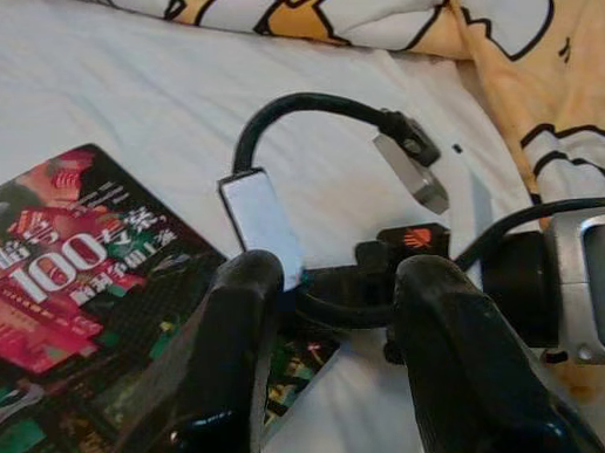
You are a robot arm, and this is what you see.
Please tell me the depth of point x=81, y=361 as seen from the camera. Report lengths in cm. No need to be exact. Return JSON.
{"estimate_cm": 22}
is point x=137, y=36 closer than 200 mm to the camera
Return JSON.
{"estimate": false}
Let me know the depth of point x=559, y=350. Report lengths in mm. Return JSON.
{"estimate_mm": 179}
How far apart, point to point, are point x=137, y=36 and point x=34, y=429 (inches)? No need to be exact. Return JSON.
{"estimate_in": 13}
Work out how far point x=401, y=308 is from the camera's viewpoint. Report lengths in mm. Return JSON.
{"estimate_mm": 97}
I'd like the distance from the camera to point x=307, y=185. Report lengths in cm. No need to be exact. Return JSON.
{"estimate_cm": 32}
